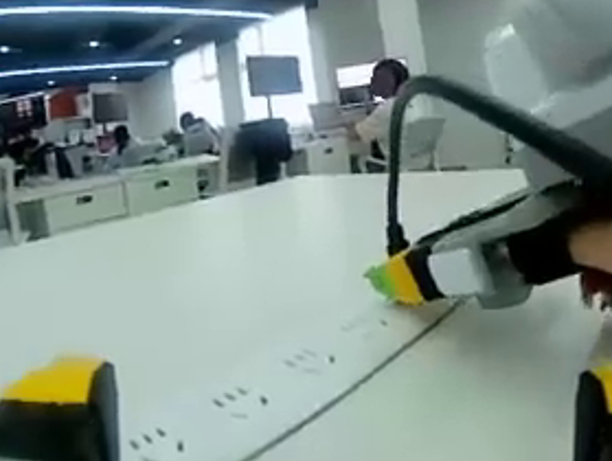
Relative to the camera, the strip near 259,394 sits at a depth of 20.9 centimetres.
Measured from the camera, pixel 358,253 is 41.2 centimetres away.
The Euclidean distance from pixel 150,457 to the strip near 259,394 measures 6.2 centimetres.
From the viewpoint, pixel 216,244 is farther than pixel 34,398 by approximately 43.1 centimetres.
